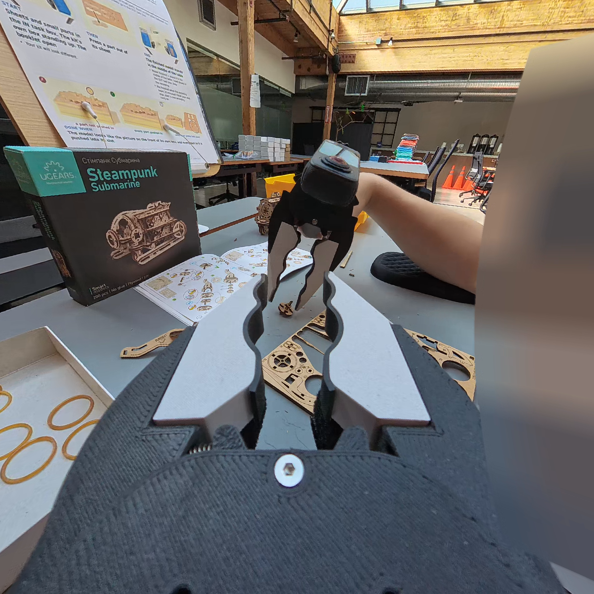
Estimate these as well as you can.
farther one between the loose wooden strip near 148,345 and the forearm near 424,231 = the forearm
